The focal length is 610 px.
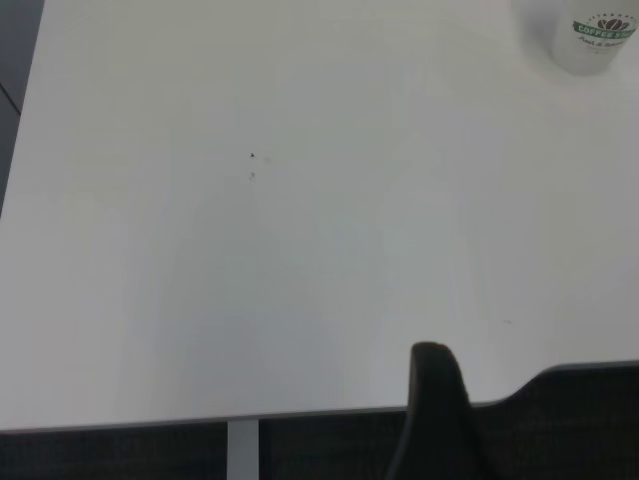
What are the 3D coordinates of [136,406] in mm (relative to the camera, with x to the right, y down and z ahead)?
(-147, 124, 478)

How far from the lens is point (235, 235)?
21.31 inches

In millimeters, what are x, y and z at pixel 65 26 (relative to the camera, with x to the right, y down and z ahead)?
(-274, -232, 650)

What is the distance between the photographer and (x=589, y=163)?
1.863ft

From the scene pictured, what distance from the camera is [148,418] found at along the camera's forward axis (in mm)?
474

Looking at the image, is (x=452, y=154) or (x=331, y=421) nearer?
(x=452, y=154)

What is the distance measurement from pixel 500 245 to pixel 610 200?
4.37 inches

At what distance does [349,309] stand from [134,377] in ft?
0.59

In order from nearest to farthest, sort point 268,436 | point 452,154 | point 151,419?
1. point 151,419
2. point 452,154
3. point 268,436

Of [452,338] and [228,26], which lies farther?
[228,26]

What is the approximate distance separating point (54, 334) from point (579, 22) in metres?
0.54

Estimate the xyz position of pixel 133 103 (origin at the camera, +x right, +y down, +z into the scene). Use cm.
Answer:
(-19.0, -14.1, 60.5)

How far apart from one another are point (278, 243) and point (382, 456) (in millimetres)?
899

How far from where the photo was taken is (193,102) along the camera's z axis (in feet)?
1.98

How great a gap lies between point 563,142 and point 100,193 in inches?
16.99

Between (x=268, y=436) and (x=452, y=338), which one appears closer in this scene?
(x=452, y=338)

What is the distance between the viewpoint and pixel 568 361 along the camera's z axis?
489 mm

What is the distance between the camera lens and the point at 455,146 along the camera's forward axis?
57.8 centimetres

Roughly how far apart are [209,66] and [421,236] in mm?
281

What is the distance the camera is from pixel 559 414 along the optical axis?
133.6 cm

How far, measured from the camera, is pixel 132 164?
57.4 cm

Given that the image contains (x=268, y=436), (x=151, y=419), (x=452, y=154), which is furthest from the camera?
(x=268, y=436)

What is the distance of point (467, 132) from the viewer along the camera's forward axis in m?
0.58
